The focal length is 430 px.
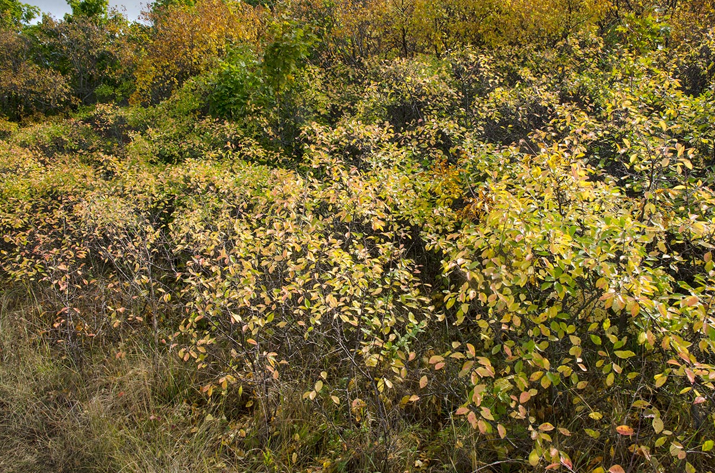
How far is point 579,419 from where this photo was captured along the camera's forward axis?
6.78ft

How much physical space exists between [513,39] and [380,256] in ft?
19.6

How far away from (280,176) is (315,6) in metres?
6.06

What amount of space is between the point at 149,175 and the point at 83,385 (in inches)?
98.4

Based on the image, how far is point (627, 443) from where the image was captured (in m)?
1.89

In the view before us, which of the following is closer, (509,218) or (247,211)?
(509,218)

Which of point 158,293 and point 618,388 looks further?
point 158,293

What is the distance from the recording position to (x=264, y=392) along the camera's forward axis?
2371 mm

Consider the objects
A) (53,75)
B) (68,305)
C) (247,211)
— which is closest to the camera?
(68,305)

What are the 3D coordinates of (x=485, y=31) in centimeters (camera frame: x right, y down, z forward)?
(216, -346, 725)

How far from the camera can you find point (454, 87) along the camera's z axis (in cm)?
541

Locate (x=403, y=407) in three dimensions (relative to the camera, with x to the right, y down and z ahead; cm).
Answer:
(24, 91, 226)

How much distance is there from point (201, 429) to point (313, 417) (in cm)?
63

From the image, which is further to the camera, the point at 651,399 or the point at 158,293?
the point at 158,293

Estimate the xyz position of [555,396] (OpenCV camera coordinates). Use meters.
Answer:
(0.95, 0.77, 2.05)

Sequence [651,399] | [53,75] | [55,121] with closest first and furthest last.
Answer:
[651,399]
[55,121]
[53,75]

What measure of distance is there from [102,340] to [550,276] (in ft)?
10.4

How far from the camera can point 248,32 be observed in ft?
37.7

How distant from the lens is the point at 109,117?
9042mm

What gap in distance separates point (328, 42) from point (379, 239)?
6147 mm

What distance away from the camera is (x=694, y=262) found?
2185 millimetres

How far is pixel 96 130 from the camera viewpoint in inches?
377

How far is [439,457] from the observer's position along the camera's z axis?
82.4 inches
